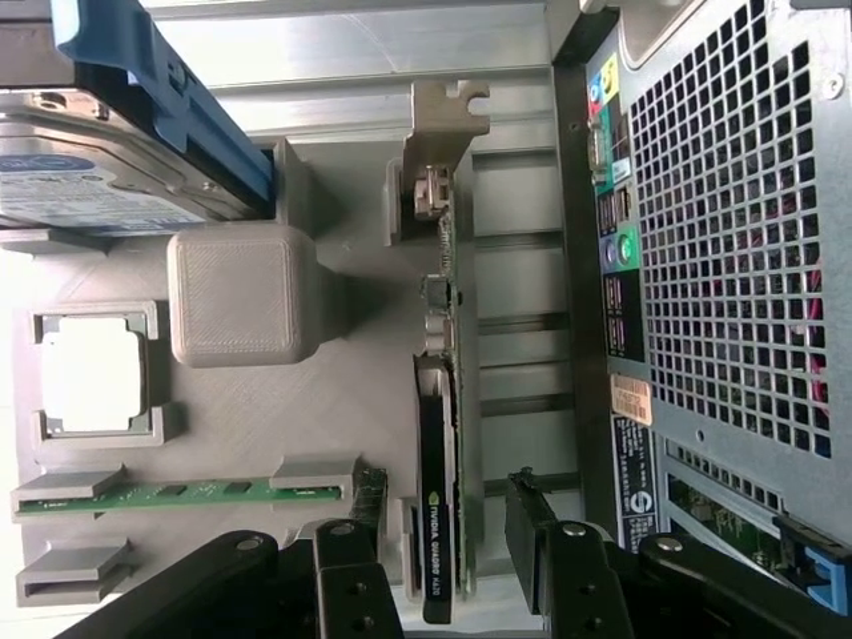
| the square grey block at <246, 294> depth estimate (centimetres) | 10.6 |
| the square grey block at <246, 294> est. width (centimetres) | 3.0 |
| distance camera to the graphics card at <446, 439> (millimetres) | 172 |
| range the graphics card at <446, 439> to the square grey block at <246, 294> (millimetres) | 90 |
